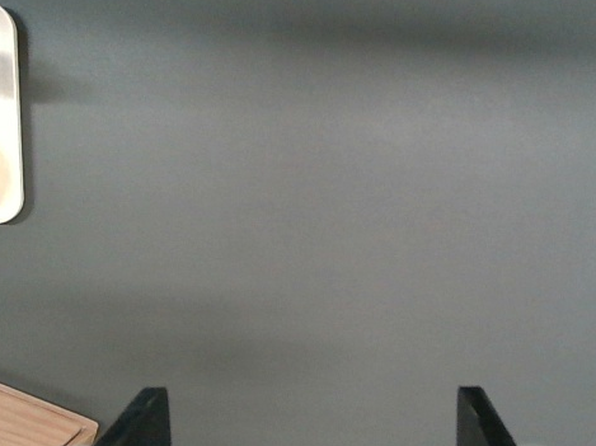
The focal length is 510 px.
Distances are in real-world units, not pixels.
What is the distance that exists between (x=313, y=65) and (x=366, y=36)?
7.0cm

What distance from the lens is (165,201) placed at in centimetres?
61.7

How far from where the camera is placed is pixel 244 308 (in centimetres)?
62.9

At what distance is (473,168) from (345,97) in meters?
0.174

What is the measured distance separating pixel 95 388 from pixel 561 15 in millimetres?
716

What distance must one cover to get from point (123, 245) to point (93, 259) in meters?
0.041

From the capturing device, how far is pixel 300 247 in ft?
2.017

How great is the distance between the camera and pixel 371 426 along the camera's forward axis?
2.099 feet

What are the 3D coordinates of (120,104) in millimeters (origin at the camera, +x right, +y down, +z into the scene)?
(-204, -137, 605)

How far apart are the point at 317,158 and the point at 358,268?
0.469ft

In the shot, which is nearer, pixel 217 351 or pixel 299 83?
pixel 299 83

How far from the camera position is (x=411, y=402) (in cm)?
63.2

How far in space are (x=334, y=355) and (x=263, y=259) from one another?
149 millimetres

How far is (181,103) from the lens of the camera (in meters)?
0.599

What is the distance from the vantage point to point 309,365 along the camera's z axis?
633 mm

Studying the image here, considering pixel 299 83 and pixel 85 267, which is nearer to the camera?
pixel 299 83

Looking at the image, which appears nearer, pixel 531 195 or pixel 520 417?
pixel 531 195

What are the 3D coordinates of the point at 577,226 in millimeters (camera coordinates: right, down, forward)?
(337, 5, 585)

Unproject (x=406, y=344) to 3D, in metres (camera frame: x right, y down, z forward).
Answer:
(0.135, 0.153, 0.622)

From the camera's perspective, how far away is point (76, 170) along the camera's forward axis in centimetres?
62.1

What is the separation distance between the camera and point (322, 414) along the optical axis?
2.104ft
